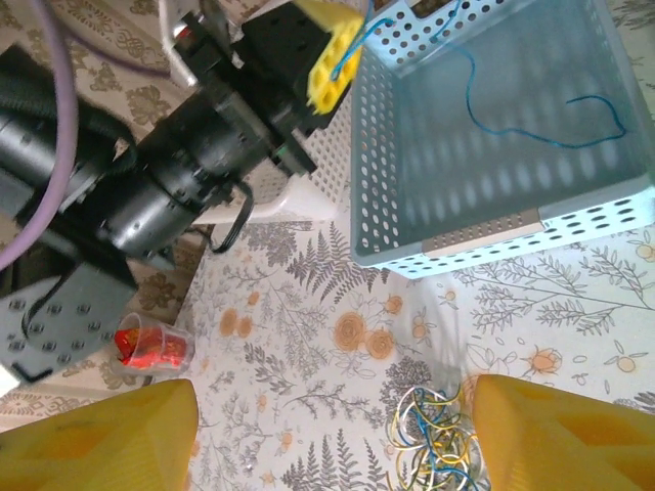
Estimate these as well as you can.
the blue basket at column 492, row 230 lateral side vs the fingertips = Right.
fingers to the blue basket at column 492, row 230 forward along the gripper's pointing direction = 16cm.
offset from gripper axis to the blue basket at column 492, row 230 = Right: 10cm, down: 3cm.
